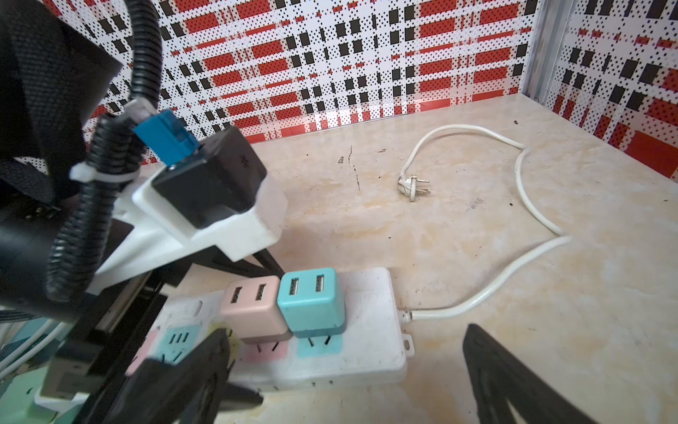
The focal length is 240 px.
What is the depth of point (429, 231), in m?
0.272
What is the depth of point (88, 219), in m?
0.085
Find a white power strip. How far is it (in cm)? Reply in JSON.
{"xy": [369, 331], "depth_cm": 17.5}
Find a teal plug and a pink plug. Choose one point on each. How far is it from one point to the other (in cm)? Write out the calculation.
Teal plug: at (311, 301), depth ≈ 15.3 cm
Pink plug: at (253, 308), depth ≈ 15.8 cm
Offset in the image plane ≈ 4.0 cm
Depth offset = 15.8 − 15.3 = 0.5 cm
Distance = √(offset in the image plane² + depth offset²) = √(4.0² + 0.5²) = 4.0 cm
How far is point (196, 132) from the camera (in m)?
0.639
